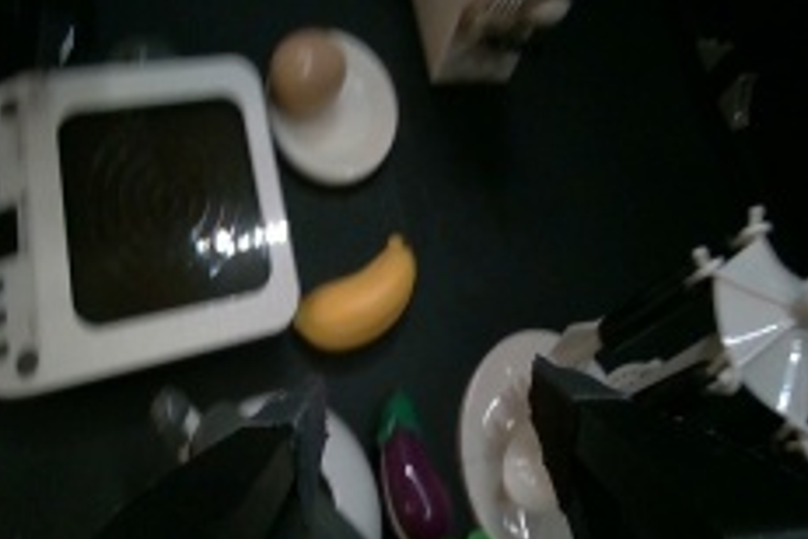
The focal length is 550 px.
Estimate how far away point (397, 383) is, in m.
0.408
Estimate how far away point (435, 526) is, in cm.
35.0
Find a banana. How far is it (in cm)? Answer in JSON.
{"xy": [362, 295], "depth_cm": 39.2}
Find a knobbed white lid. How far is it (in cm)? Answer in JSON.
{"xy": [330, 99], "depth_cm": 43.2}
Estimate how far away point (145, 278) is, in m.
0.348
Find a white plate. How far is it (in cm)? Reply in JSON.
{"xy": [480, 453], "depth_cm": 40.5}
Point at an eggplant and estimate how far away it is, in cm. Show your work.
Pixel: (417, 477)
Endpoints: (382, 484), (431, 465)
Size in the image = √((431 - 382)² + (484 - 465)²) = 53 px
Actual size ≈ 3.3 cm
Depth = focal length · actual size / size in the image = 550 · 3.3 / 53 = 34.2 cm
